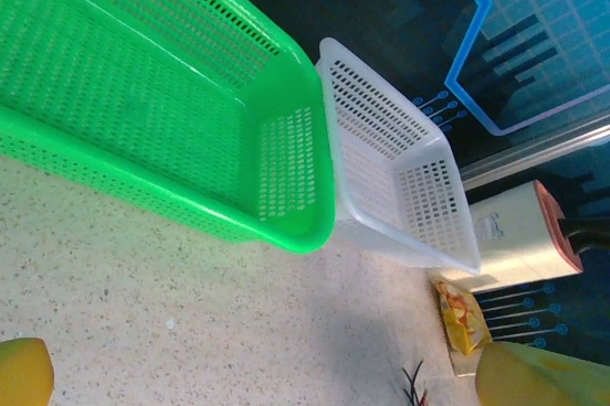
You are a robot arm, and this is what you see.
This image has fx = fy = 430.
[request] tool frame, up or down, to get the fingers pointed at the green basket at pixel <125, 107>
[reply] down
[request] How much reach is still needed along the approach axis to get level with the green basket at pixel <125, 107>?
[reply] 34.1cm
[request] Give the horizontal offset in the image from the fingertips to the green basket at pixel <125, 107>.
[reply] left: 13.3cm
